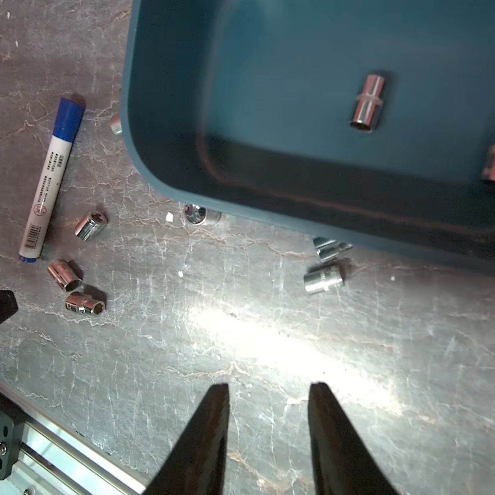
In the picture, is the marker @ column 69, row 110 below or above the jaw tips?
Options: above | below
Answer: above
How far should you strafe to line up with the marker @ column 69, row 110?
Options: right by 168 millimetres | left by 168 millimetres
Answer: left by 168 millimetres
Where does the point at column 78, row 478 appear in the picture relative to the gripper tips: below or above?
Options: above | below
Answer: below
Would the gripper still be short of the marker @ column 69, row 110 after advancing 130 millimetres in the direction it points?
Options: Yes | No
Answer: Yes
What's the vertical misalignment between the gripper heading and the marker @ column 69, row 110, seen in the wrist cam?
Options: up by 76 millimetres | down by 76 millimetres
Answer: up by 76 millimetres
